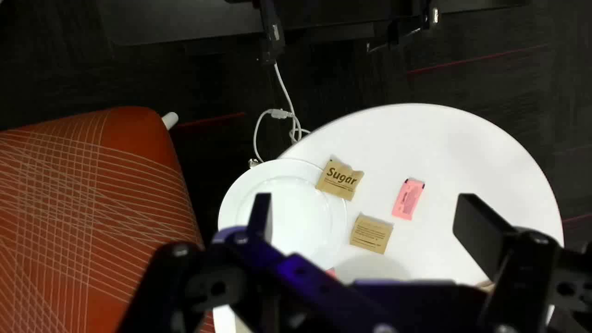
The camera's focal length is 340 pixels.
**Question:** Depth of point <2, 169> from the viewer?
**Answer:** 66.9 cm

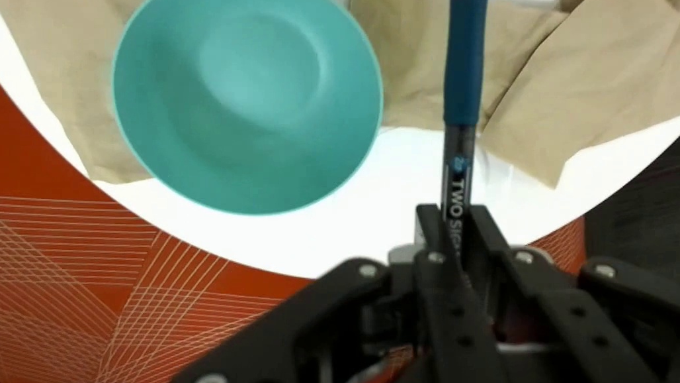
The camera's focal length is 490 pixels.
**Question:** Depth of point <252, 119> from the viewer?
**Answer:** 37.3 cm

